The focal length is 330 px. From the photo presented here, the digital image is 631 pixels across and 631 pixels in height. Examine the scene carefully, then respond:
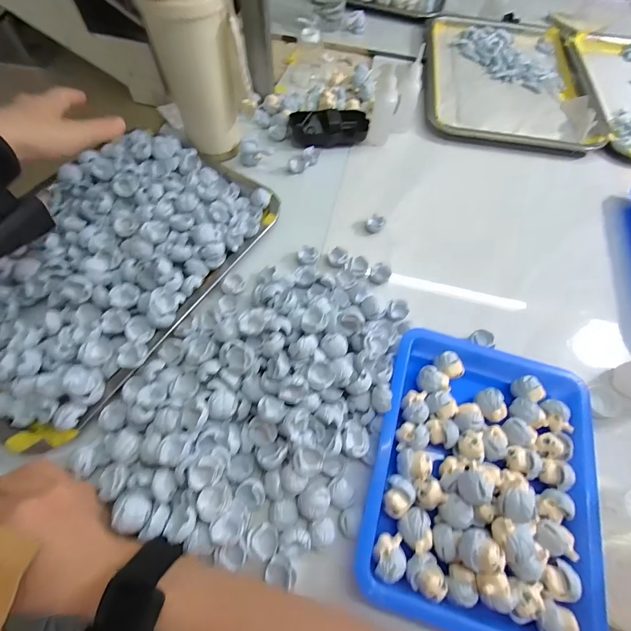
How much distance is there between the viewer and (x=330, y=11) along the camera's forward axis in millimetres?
603

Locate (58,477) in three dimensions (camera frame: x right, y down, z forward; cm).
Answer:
(-18.5, 11.7, 23.9)

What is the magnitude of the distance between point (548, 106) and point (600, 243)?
276 mm

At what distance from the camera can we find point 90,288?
0.310m

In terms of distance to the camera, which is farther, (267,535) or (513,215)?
(513,215)

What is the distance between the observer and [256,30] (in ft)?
1.401

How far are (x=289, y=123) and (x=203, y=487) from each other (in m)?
0.459

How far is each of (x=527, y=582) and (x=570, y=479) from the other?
0.086 meters

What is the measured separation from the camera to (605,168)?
0.474 meters

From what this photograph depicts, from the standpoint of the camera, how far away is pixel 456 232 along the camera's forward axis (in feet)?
1.390

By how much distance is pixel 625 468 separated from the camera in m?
0.309

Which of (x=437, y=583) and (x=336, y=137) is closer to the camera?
(x=437, y=583)

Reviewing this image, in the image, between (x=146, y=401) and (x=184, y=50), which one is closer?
(x=146, y=401)

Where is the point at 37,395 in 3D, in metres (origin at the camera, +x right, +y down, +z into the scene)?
(-0.223, 0.064, 0.266)

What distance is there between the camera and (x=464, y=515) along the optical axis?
0.249 m

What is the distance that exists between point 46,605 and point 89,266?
25.3 centimetres

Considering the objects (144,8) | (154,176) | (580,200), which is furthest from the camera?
(580,200)

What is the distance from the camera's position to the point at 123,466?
25.8 centimetres

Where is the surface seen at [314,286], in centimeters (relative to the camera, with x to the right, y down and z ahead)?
(-0.1, -3.1, 35.6)

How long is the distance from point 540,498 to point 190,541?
0.908ft

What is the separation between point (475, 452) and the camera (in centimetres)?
26.9

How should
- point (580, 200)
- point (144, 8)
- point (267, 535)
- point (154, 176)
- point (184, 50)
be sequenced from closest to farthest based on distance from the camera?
point (267, 535) < point (144, 8) < point (184, 50) < point (154, 176) < point (580, 200)

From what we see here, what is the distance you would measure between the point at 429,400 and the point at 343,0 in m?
0.697
